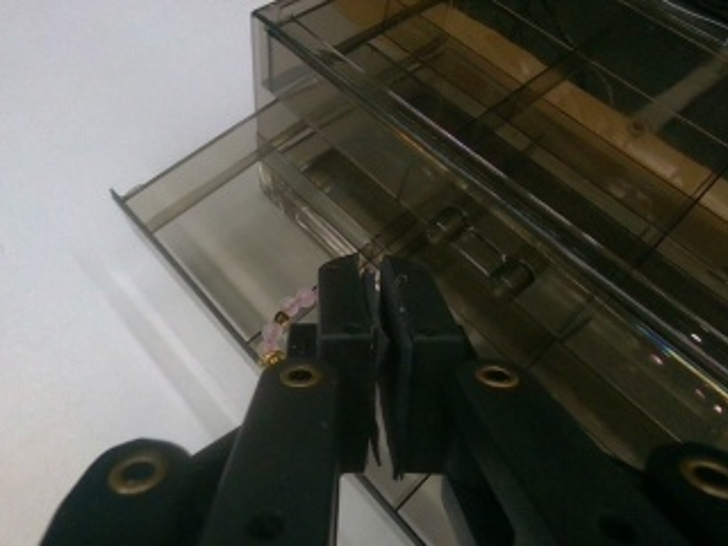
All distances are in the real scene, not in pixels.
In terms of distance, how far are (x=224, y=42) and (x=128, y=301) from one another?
19.4 cm

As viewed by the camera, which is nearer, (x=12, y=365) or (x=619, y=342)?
(x=619, y=342)

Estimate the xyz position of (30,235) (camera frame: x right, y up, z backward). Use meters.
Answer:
(-0.166, 0.019, -0.232)

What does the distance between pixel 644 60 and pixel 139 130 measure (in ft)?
0.84

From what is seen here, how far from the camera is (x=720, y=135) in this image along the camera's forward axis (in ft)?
0.72

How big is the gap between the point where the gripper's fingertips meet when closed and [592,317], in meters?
0.07

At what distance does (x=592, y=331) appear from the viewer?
0.15 m

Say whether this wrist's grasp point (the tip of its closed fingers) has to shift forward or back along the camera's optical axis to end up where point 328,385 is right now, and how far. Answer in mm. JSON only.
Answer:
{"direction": "back", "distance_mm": 44}

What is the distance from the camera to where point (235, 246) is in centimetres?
24.5

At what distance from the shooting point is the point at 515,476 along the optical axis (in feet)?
0.18

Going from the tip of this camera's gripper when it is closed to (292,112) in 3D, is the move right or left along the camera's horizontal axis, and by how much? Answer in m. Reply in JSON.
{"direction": "left", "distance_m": 0.028}

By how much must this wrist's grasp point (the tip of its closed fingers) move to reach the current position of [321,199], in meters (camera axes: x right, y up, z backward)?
(-0.018, 0.039, -0.107)

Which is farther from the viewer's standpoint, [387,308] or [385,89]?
[385,89]

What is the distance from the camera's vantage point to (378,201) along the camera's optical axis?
19.6cm

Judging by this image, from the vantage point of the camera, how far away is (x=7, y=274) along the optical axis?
0.22 metres

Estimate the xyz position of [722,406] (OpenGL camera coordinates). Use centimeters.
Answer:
(9.1, -3.4, -13.5)

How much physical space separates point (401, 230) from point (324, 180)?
4.6 cm

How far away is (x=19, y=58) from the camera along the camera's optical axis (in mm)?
290

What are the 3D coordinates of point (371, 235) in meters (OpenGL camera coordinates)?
(0.003, 0.016, -0.206)

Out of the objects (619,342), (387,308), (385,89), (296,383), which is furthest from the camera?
(385,89)

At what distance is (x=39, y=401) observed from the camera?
0.20m

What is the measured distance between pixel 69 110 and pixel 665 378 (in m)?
0.31

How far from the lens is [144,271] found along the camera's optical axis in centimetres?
23.1

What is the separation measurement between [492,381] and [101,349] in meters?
0.19

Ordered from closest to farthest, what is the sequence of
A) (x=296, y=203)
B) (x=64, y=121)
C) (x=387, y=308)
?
(x=387, y=308), (x=296, y=203), (x=64, y=121)

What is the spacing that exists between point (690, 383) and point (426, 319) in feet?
0.32

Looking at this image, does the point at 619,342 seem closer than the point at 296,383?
No
